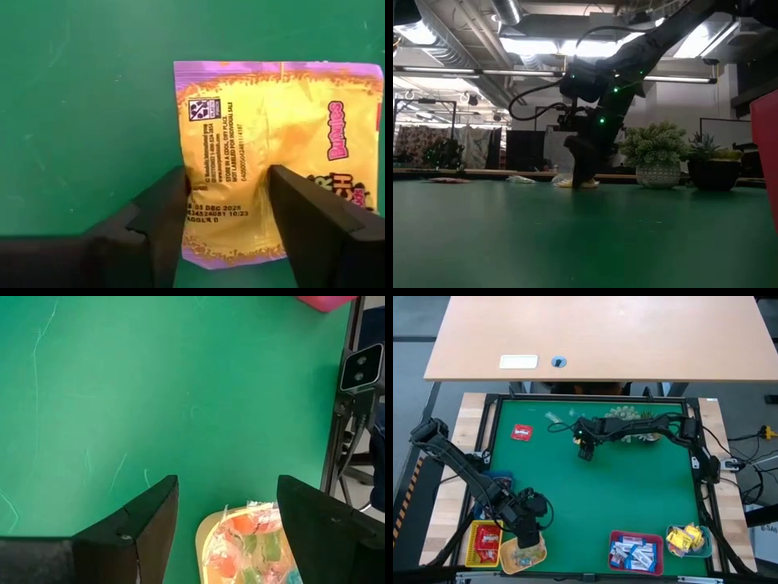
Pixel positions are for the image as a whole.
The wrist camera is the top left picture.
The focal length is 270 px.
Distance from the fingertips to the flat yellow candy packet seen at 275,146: 24 millimeters.
